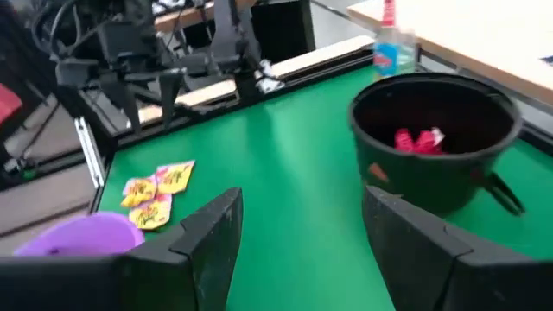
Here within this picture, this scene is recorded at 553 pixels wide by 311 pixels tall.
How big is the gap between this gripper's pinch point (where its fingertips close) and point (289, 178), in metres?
0.370

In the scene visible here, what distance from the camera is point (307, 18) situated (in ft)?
7.838

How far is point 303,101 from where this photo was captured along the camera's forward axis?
0.648 m

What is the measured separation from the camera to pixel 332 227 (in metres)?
0.392

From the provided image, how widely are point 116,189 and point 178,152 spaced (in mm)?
141

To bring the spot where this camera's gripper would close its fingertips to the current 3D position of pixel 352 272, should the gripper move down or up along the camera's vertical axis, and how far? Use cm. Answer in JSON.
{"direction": "down", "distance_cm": 12.5}

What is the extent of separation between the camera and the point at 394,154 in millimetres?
285

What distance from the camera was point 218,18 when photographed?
578mm

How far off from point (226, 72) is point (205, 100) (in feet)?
0.409

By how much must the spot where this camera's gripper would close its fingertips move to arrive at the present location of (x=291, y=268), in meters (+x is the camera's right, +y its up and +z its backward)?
(0.010, -0.128, -0.252)

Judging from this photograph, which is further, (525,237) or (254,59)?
(254,59)

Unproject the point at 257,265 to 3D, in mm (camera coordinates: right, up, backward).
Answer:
(-24, -149, -375)

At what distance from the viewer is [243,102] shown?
0.680m

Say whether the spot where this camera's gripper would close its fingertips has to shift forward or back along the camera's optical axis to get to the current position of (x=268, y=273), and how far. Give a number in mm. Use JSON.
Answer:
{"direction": "forward", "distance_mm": 254}

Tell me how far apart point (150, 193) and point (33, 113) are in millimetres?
3735

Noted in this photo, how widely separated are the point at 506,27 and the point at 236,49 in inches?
24.35

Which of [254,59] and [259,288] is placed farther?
[254,59]

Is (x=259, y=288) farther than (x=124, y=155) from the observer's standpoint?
No

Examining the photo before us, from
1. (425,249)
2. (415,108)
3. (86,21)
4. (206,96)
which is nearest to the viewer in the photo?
(425,249)

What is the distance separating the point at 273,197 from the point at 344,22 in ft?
10.006

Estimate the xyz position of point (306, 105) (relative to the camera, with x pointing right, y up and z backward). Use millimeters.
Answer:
(70, 109, -634)

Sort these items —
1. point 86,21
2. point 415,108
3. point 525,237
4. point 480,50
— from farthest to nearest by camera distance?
point 480,50 > point 415,108 > point 86,21 > point 525,237

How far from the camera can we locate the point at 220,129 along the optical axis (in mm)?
642

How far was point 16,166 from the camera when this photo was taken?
25.58 inches

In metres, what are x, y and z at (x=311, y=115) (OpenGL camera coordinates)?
(0.077, 0.083, -0.601)

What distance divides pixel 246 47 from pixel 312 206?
37.0 centimetres

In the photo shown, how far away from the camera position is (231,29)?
1.885 ft
